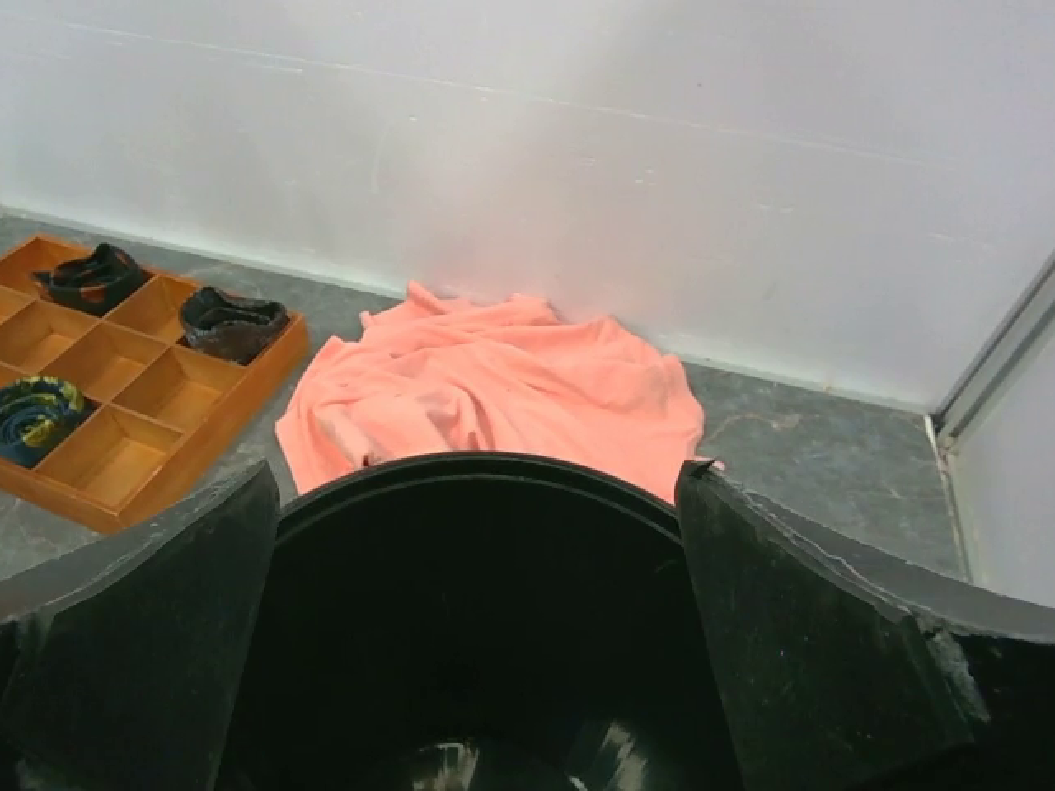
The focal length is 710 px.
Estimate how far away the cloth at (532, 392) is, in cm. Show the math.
True size ≈ 37.4 cm
Opposite edges: (296, 386), (692, 397)
Size in pixels = √((692 − 296)² + (397 − 386)²) = 396 px
Depth = focal length × true size / size in pixels = 710 × 37.4 / 396 = 67.1 cm
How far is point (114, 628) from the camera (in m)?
0.084
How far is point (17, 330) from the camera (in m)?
0.693
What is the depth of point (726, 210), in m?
0.654
